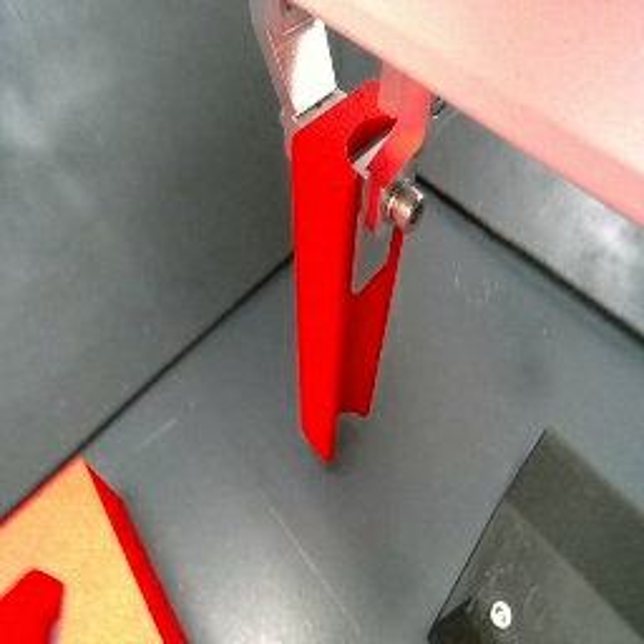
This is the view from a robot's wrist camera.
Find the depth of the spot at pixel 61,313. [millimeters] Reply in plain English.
The spot at pixel 61,313 lies at roughly 250 mm from the camera.
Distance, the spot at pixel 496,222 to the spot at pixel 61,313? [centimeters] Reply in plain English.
Taking depth into account, the spot at pixel 496,222 and the spot at pixel 61,313 are 33.3 cm apart.
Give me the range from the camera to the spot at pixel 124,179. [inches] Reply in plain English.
The spot at pixel 124,179 is at a depth of 10.4 in.
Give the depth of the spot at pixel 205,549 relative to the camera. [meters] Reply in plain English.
The camera sees the spot at pixel 205,549 at a depth of 0.234 m.
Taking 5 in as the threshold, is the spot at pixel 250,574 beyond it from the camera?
yep
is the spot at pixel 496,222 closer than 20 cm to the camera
nope
